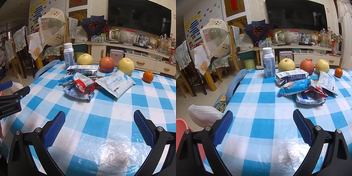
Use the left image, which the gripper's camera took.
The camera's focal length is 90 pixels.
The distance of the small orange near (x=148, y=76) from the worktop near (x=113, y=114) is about 231 mm.
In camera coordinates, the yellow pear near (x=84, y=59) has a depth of 366 mm.
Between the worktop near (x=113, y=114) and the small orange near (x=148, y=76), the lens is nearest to the worktop.
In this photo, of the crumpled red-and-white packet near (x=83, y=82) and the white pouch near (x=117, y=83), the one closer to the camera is the crumpled red-and-white packet.
